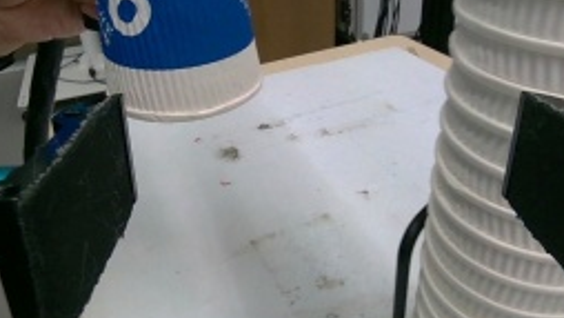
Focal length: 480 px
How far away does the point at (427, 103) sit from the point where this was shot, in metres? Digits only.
0.603
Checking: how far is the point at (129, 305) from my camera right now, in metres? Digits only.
0.360
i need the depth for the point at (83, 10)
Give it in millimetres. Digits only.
295
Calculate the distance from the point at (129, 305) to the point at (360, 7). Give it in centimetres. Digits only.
213.1
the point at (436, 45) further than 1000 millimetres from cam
Yes
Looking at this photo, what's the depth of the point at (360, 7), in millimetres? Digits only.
2265
